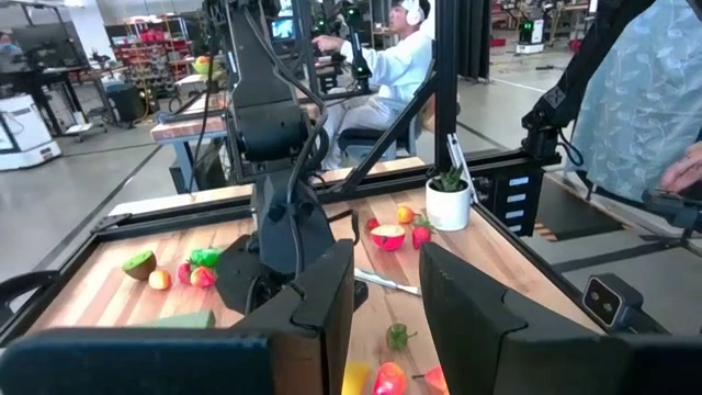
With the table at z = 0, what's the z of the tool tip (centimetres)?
28.3
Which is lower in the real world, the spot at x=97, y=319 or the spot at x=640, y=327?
spot at x=97, y=319
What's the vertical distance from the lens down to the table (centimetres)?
35.3
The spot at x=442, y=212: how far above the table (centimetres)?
3.4
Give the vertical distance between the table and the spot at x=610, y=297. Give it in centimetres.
4.7
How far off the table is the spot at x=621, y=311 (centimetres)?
4.2
